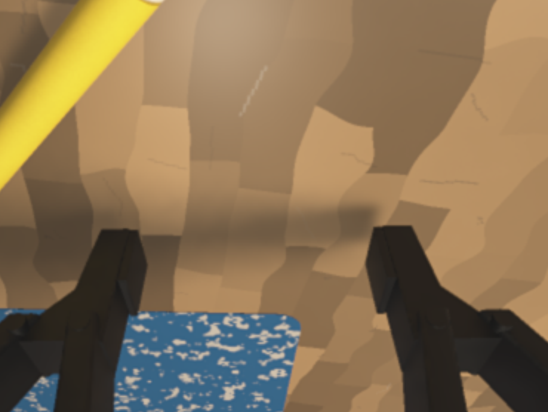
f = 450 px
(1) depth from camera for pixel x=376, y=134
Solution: Close to 0.118 m.
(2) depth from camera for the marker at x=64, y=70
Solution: Close to 0.087 m.
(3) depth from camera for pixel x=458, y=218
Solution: Close to 0.144 m.
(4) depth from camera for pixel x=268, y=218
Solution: Close to 0.141 m.
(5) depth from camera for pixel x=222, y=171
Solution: Close to 0.125 m.
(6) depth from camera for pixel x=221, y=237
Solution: Close to 0.147 m.
